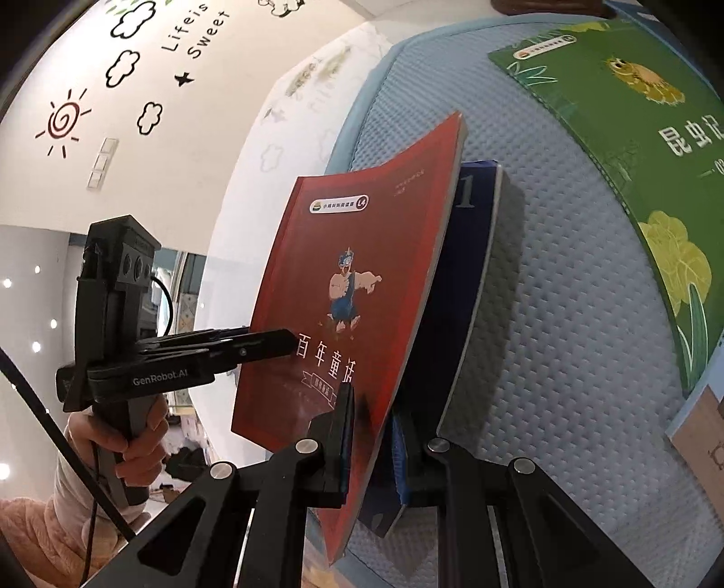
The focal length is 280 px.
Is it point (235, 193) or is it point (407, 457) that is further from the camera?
point (235, 193)

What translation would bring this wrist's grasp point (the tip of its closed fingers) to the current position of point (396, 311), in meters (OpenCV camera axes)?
(0.014, -0.040, 0.004)

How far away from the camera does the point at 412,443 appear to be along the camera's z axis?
0.087m

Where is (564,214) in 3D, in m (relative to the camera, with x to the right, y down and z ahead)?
(0.095, -0.049, 0.101)

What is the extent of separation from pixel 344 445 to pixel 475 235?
11.3 centimetres

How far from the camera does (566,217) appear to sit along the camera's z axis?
3.93 inches

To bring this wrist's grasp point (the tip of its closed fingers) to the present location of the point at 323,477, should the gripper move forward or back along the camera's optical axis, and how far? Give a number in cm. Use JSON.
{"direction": "back", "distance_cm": 5.5}

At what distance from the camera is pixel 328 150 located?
0.846 feet

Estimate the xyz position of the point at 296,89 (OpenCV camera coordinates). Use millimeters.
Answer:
(-125, -423, 373)

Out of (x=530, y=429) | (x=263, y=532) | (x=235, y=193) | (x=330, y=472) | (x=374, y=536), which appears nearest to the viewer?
(x=263, y=532)

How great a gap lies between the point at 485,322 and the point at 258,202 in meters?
0.364

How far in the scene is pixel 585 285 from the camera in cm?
9.3

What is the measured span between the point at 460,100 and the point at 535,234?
11.9 centimetres

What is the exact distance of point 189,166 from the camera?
97.6 centimetres

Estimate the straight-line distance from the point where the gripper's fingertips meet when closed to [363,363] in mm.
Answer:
20

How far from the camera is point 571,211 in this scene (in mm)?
98

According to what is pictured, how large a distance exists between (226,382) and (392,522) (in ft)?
1.093

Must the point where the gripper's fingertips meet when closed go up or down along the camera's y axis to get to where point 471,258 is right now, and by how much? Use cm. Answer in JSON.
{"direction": "up", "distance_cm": 6.6}

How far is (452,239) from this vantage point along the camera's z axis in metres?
0.138

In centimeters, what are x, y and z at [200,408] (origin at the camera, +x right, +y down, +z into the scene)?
(-34.5, 18.9, 49.3)

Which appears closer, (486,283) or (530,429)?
(530,429)

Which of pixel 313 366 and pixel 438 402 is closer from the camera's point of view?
pixel 438 402

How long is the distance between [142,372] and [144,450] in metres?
0.097

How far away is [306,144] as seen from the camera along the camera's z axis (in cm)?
29.4

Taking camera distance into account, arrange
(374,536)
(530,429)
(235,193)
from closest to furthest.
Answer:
(530,429) < (374,536) < (235,193)

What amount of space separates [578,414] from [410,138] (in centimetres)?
20.3

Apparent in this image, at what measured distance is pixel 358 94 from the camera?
23.4 cm
